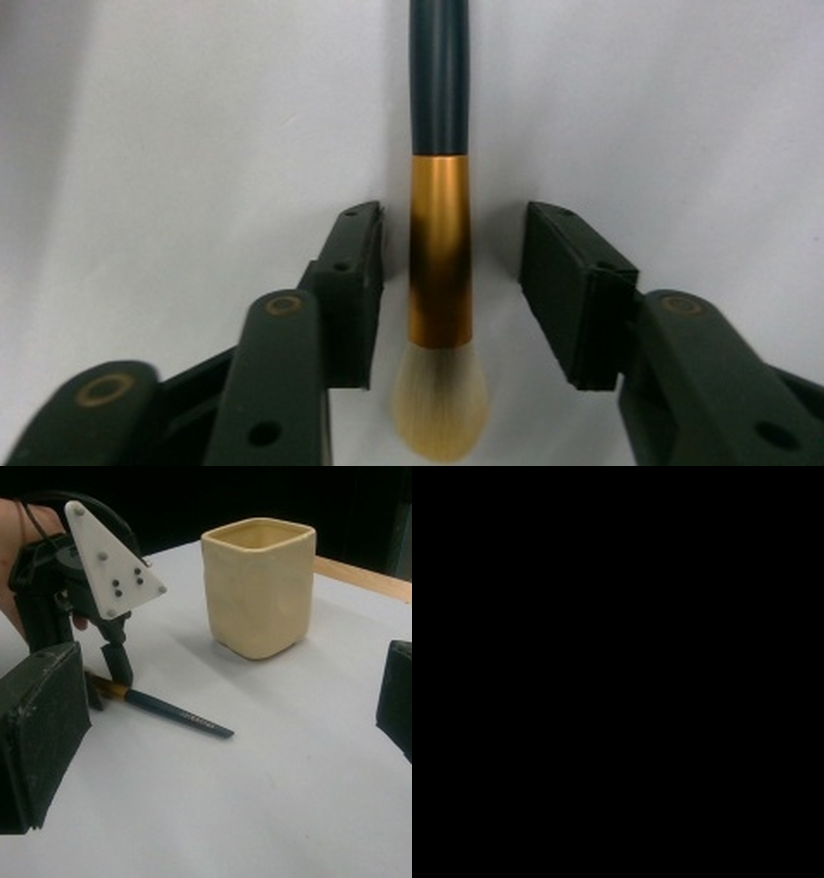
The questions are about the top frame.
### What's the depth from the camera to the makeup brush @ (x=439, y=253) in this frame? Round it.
~0.09 m

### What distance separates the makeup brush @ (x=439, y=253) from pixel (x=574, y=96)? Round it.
~0.05 m

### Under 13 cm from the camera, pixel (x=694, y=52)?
yes

